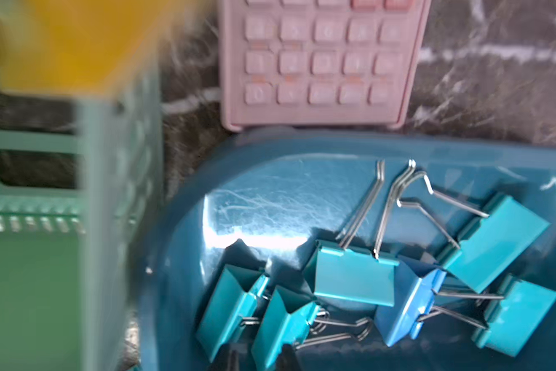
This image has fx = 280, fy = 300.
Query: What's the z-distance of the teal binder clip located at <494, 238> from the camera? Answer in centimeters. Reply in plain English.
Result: The teal binder clip located at <494, 238> is at a depth of 16.0 cm.
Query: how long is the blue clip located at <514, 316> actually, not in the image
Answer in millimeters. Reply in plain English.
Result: From one end to the other, the blue clip located at <514, 316> is roughly 48 mm.
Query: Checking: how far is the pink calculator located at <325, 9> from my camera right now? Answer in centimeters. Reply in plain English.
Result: The estimated depth of the pink calculator located at <325, 9> from the camera is 10.1 cm.
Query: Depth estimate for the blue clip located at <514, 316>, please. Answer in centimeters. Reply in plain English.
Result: From the viewpoint of this photo, the blue clip located at <514, 316> is 17.6 cm away.
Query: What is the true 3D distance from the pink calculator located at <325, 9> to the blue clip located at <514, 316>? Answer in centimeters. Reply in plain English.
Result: The direct distance between the pink calculator located at <325, 9> and the blue clip located at <514, 316> works out to 20.5 cm.
